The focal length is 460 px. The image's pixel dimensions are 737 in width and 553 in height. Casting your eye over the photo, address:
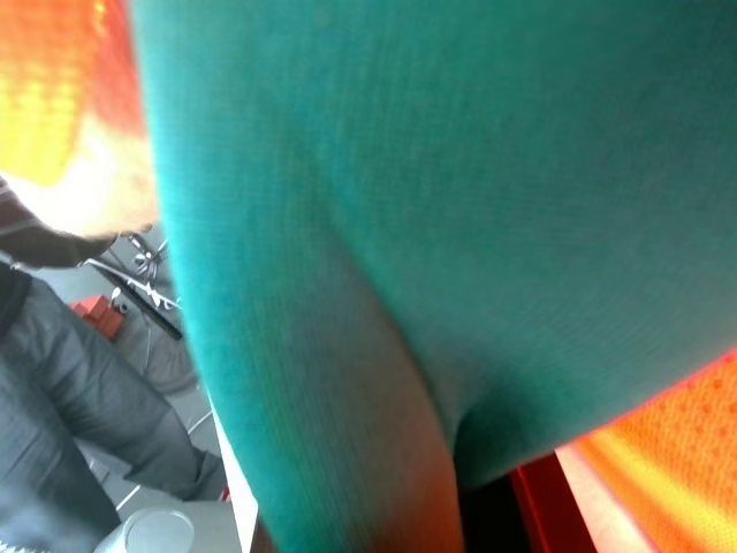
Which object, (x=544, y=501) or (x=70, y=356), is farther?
(x=70, y=356)

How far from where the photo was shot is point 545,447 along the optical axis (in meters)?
0.066

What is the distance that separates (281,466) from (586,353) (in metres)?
0.042

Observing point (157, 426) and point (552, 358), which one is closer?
point (552, 358)

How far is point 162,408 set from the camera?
927mm

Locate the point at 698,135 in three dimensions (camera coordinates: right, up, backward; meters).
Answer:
(0.039, 0.016, -0.053)

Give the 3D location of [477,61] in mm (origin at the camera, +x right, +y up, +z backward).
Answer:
(12, 23, -49)

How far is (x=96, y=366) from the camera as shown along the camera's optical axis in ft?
2.694

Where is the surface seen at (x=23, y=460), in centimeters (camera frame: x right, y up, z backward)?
(-50.0, -27.2, -66.2)

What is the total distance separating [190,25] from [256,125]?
0.037 feet

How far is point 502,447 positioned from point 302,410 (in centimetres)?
3.2

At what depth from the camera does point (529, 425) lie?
6.5 cm

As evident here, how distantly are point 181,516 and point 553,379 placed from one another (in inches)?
16.14

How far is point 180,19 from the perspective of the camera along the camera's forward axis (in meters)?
0.045

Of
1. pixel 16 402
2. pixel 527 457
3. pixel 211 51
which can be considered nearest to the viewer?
pixel 211 51

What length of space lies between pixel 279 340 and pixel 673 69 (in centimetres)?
5.4

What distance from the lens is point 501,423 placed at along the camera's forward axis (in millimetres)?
64

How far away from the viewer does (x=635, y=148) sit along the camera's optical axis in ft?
0.173

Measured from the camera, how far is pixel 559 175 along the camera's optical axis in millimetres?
53

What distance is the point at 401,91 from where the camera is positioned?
4.9 cm

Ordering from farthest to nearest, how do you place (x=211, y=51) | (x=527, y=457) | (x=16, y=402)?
(x=16, y=402) → (x=527, y=457) → (x=211, y=51)

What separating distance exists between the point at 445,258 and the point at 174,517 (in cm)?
41.4
